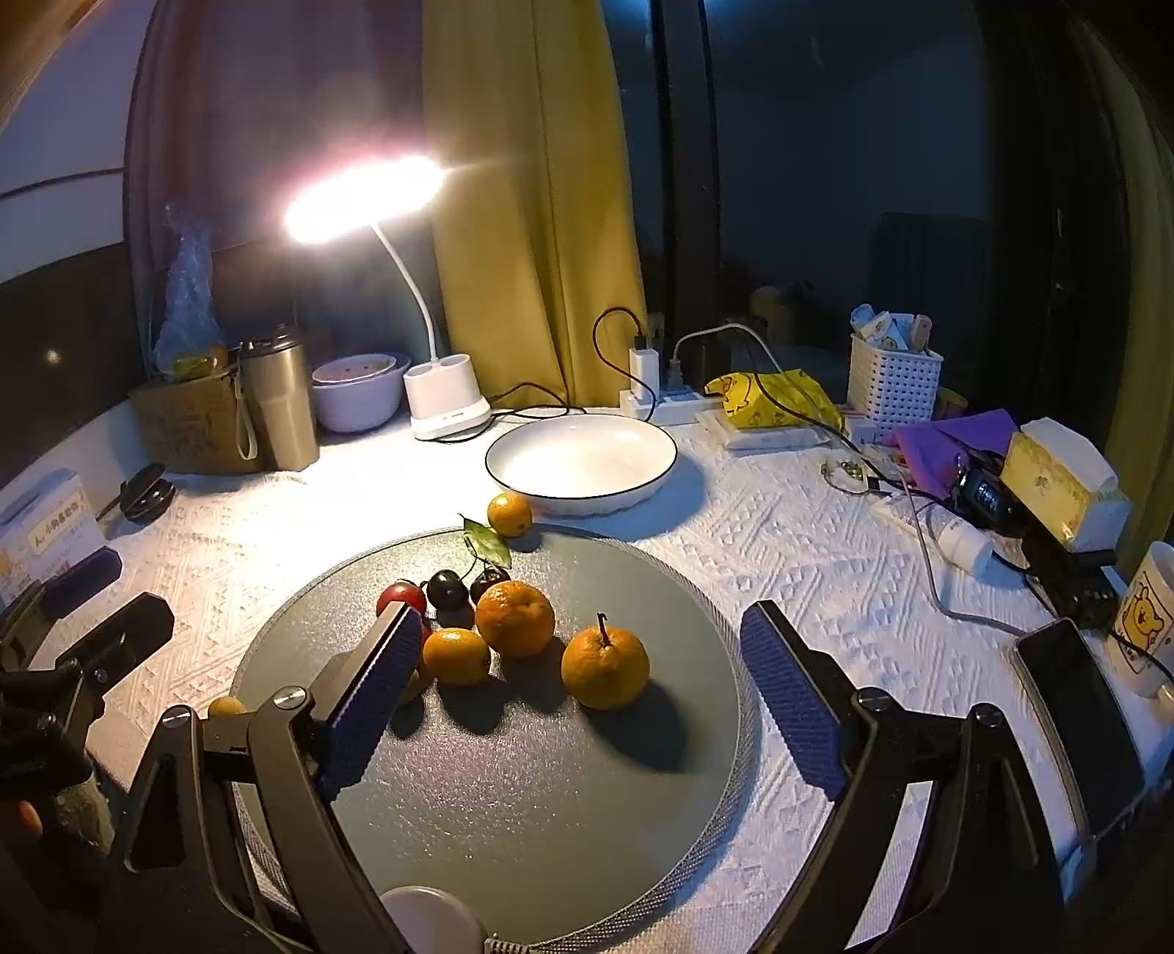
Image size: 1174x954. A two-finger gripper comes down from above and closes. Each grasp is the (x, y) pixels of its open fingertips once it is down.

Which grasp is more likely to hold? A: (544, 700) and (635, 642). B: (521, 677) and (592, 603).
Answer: A

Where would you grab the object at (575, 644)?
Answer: [[544, 683], [668, 680]]

